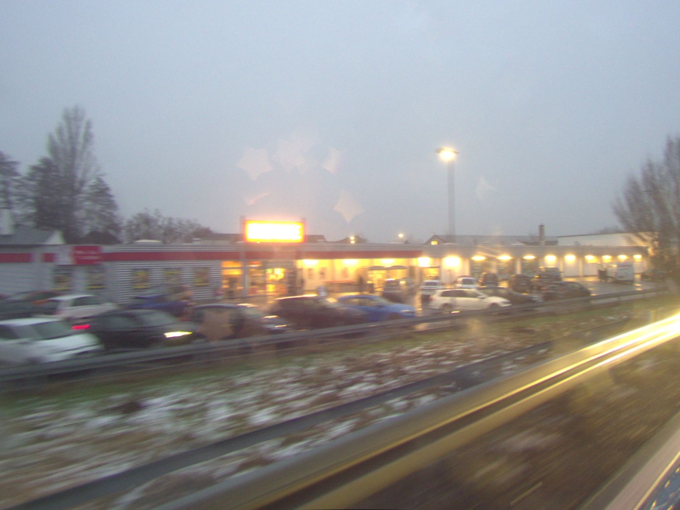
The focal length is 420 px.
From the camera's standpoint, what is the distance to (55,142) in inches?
3117

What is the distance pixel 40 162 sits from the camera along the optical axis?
67.5m

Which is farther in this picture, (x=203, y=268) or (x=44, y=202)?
(x=44, y=202)

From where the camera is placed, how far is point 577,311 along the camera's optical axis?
24761 mm

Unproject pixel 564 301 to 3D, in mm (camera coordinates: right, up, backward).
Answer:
(13190, -2671, -24300)

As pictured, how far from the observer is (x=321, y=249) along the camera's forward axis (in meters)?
42.3

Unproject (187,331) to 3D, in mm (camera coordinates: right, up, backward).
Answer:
(-5030, -2449, -14242)

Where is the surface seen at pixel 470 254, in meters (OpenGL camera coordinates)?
(16.95, 0.02, -54.16)

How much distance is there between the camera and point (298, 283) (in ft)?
135

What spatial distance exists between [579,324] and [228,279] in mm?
28177

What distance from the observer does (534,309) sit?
24481 mm

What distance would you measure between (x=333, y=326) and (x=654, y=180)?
46.5 feet

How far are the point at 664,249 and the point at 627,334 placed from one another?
3748 mm

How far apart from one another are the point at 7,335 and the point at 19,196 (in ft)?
218

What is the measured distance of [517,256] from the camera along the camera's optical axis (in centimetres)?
5909

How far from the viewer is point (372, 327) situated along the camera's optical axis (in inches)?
667

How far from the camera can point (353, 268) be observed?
46715 mm

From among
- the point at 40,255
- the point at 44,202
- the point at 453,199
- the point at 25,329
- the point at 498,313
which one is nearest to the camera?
the point at 25,329

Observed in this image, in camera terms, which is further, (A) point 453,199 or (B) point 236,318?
(A) point 453,199

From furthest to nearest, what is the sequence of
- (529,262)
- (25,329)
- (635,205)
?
(529,262), (635,205), (25,329)

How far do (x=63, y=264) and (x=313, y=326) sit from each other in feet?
86.3

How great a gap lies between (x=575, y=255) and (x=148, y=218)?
70668 mm
